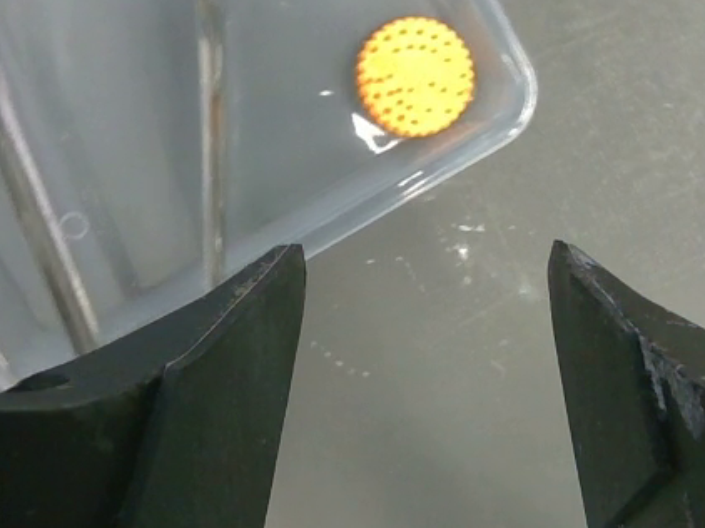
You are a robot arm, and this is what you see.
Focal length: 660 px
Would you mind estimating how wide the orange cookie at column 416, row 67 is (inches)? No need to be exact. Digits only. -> 2
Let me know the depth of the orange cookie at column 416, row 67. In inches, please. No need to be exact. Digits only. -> 10
